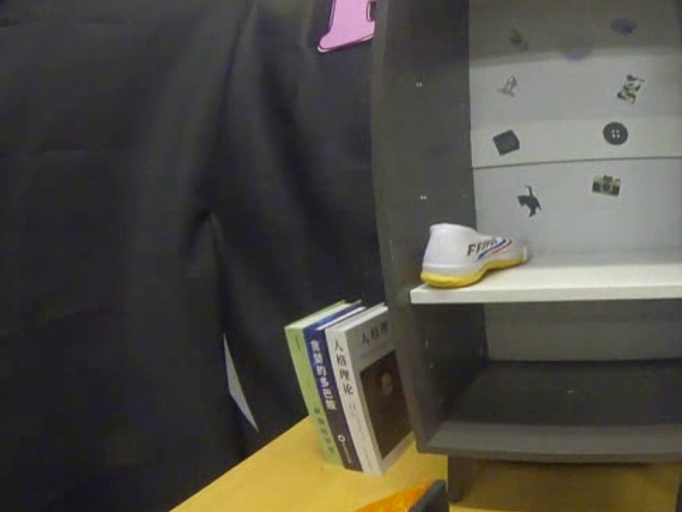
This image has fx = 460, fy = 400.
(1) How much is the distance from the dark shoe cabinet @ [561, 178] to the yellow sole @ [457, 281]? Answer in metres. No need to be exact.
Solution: 0.31
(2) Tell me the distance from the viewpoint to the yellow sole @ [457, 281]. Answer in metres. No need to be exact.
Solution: 0.45
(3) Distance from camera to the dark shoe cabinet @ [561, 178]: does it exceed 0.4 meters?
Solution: yep
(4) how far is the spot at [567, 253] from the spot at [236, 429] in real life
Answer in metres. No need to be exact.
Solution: 0.83
